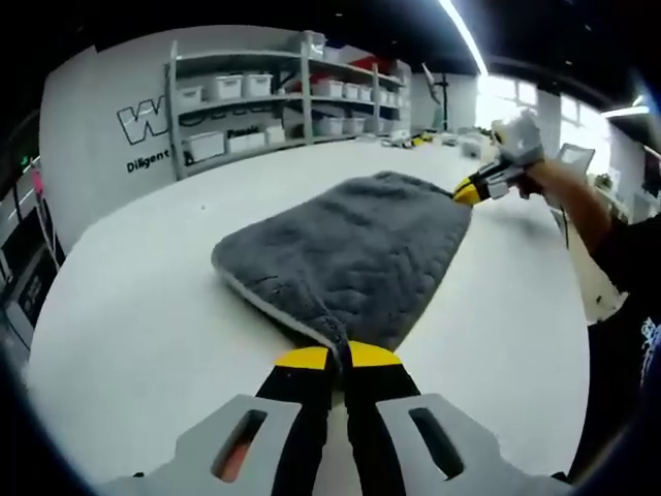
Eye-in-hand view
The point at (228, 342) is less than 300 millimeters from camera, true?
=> yes
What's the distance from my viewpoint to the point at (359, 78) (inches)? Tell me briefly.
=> The point at (359, 78) has a depth from the camera of 114.0 inches.
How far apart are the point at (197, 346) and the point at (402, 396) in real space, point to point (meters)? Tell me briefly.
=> The distance of the point at (197, 346) from the point at (402, 396) is about 0.142 meters.
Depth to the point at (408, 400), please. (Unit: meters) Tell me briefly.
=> The point at (408, 400) sits 0.060 meters from the camera.
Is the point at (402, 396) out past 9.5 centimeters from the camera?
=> no
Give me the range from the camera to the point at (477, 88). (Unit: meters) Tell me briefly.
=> The distance between the lens and the point at (477, 88) is 3.387 meters.
